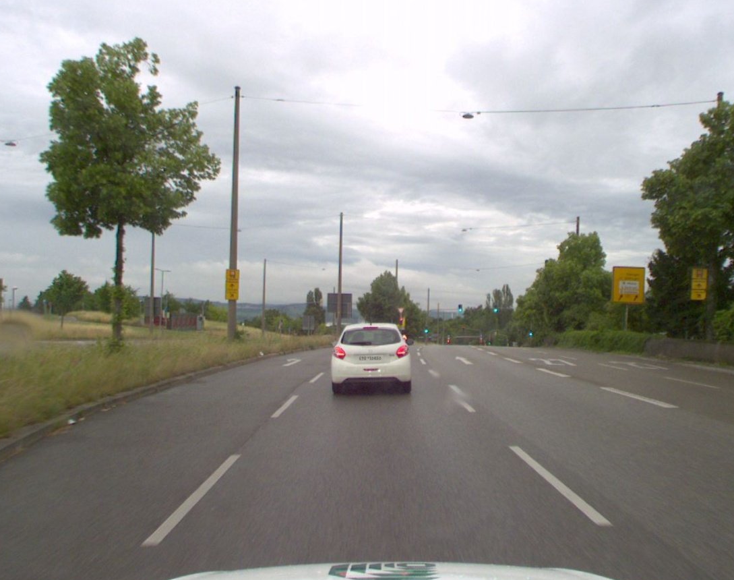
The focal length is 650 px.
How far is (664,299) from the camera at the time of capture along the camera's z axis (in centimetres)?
3082

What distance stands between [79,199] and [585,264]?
44271 millimetres

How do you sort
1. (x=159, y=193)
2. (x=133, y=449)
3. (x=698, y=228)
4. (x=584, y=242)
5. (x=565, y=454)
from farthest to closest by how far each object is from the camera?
(x=584, y=242) > (x=698, y=228) > (x=159, y=193) > (x=133, y=449) > (x=565, y=454)

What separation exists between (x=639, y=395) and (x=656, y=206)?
15.6 metres

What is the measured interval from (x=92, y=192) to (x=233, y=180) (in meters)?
12.9

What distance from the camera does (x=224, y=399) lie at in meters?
13.0

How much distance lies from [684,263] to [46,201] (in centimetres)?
2596

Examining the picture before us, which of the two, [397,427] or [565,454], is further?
[397,427]

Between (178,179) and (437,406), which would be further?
(178,179)

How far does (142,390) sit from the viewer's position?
1378 cm

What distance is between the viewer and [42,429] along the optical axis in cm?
894

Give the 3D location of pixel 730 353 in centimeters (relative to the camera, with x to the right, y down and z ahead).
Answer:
(1249, 217, 2229)

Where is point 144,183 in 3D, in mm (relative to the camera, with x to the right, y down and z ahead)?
(-5860, -2756, 17398)

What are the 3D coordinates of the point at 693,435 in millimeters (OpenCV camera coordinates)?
(4292, 1890, 8477)

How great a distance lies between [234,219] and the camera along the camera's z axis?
98.3 ft

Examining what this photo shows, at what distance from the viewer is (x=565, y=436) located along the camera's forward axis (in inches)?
327

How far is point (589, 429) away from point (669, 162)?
21624 mm

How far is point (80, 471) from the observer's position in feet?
22.2

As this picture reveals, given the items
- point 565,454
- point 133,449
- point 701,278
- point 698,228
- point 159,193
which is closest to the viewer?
point 565,454

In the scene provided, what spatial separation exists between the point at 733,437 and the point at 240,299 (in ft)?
78.5

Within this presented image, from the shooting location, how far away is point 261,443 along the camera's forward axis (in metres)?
8.10

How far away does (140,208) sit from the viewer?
56.1 ft

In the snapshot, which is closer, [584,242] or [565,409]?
[565,409]
